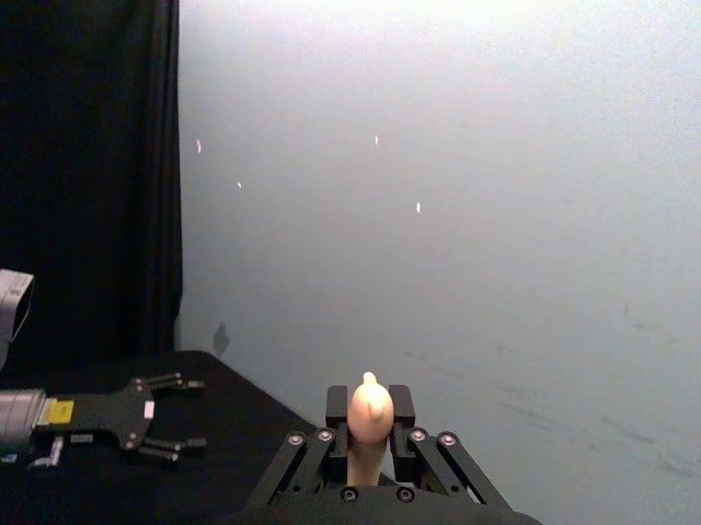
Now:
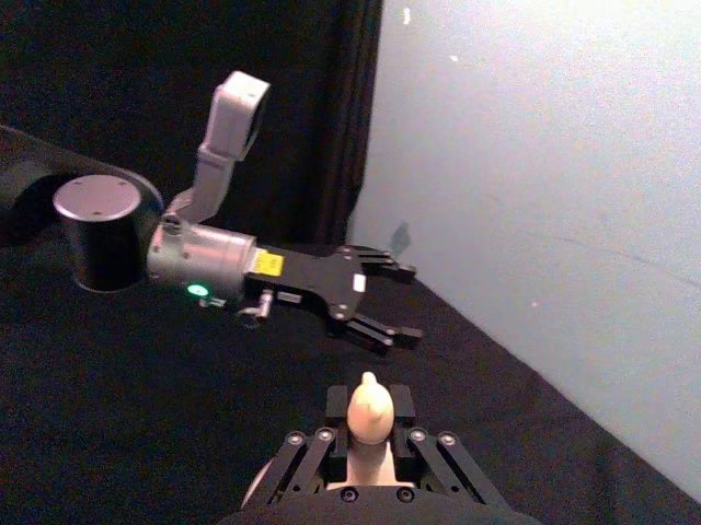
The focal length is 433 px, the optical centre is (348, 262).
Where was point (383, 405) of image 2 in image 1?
moved
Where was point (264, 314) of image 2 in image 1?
[55, 462]
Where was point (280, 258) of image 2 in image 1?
[71, 404]
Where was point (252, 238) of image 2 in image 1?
[39, 392]
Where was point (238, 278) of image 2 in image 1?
[25, 434]
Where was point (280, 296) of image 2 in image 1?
[73, 439]
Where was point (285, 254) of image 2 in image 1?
[76, 398]
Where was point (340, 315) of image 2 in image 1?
[129, 444]
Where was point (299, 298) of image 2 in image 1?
[91, 436]
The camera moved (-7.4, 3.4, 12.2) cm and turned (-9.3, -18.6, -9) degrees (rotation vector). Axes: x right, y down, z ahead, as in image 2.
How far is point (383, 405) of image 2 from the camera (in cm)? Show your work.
In image 1: it moved, so can't triangulate
Depth ≈ 14.1 cm
